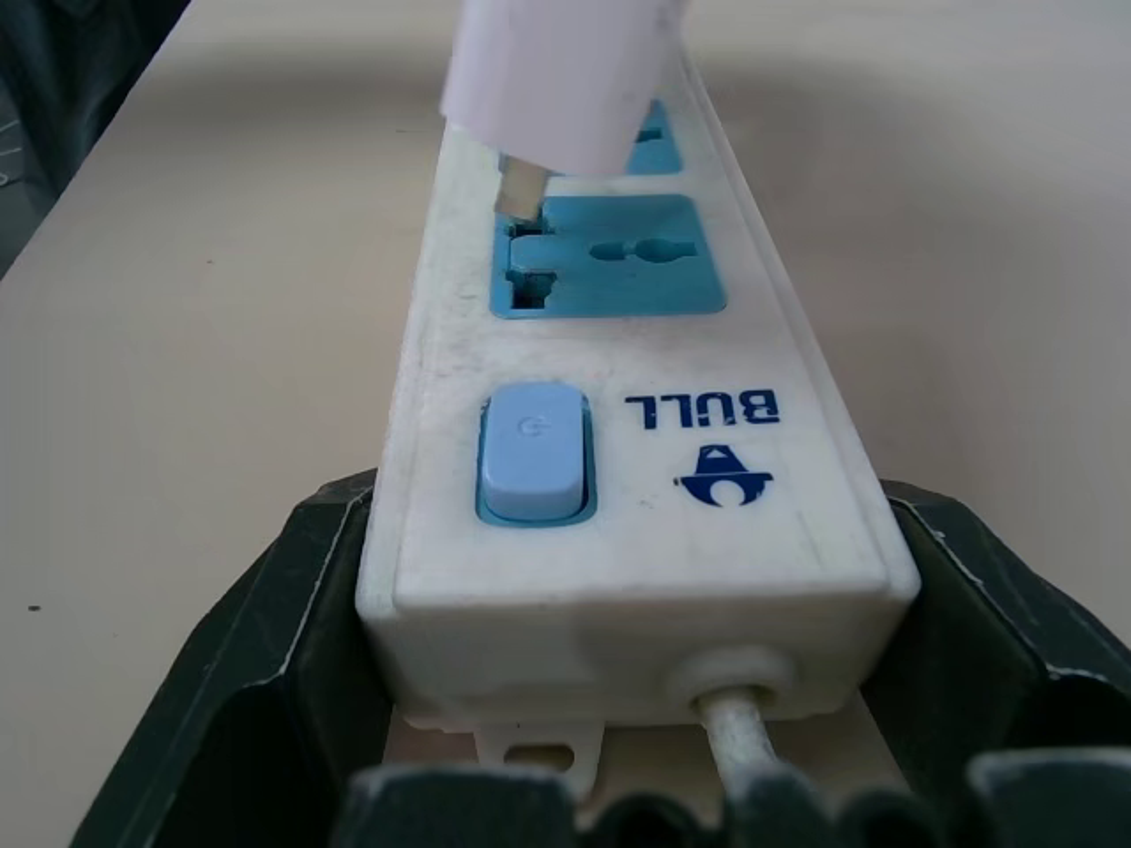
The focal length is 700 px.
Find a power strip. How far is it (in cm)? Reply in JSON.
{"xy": [633, 520], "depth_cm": 6.9}
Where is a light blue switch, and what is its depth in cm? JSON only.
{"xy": [532, 469], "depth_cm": 7.0}
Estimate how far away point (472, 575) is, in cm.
6.5
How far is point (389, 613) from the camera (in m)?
0.064
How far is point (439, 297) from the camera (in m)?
0.096
